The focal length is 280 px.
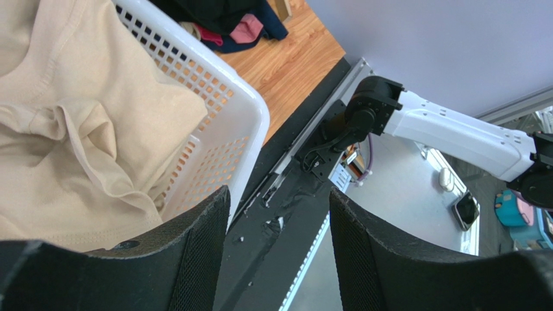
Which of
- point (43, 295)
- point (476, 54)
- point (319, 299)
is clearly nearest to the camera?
point (43, 295)

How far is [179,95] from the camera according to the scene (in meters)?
0.27

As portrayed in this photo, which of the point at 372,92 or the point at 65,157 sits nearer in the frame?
the point at 65,157

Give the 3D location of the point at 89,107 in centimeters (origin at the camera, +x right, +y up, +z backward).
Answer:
(-15.2, 4.1, -22.1)

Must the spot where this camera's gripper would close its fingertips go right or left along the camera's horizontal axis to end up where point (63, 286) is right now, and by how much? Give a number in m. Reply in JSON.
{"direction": "left", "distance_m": 0.030}

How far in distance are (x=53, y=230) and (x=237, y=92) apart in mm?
208

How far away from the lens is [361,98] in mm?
417

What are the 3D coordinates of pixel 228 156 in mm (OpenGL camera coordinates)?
(-58, 2, -314)

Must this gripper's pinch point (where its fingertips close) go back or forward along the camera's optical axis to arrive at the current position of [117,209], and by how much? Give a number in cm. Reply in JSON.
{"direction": "forward", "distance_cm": 6.8}

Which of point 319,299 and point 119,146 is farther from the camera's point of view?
point 319,299

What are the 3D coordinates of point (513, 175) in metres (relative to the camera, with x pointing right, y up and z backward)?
(0.325, -0.025, -0.387)

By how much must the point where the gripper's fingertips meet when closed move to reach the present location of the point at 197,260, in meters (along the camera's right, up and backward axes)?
(-0.026, -0.016, 0.057)

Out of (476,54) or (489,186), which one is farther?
(489,186)

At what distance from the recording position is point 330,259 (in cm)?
44.2

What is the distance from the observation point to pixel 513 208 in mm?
3149

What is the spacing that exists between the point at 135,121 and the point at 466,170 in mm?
3418

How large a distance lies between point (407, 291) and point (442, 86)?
75.4 cm

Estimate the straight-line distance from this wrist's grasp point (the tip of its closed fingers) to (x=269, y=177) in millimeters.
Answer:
286

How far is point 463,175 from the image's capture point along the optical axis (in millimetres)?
2861

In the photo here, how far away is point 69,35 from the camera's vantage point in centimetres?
23.3

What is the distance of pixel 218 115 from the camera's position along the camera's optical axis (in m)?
0.34

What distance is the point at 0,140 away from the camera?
0.663ft

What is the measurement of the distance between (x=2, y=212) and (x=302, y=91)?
459 millimetres

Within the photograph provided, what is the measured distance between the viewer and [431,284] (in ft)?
0.16

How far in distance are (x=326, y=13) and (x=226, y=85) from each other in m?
0.50

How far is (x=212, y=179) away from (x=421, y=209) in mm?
542

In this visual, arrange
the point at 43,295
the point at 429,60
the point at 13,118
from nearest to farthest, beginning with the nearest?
the point at 43,295 < the point at 13,118 < the point at 429,60
